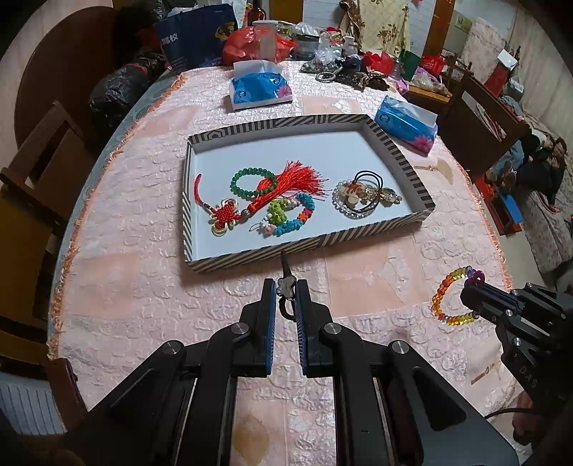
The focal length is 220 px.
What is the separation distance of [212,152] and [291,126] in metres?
0.143

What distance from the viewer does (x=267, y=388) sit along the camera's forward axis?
186 mm

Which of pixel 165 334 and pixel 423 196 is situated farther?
pixel 423 196

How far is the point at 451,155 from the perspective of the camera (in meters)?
0.374

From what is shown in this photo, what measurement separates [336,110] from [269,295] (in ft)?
1.494

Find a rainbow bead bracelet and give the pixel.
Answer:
(448, 301)

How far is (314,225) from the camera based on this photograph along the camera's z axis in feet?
0.908

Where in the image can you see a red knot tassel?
(258, 204)

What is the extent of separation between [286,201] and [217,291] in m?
0.140

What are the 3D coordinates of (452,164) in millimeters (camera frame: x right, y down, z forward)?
(364, -151, 353)

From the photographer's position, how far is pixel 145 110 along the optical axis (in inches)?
17.56

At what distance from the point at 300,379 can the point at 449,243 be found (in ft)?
0.925

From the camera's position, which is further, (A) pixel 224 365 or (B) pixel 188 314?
(B) pixel 188 314

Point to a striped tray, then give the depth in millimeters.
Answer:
(308,246), 245 millimeters

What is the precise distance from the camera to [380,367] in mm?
63

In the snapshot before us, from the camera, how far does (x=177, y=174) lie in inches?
12.68

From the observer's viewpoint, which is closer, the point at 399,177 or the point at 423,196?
the point at 423,196

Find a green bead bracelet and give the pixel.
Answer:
(253,183)

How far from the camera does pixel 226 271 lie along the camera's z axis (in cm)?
24.7

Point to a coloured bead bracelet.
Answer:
(290, 217)

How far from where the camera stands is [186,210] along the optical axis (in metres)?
0.252

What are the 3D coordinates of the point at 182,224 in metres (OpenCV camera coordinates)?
(-0.137, -0.014, 0.277)
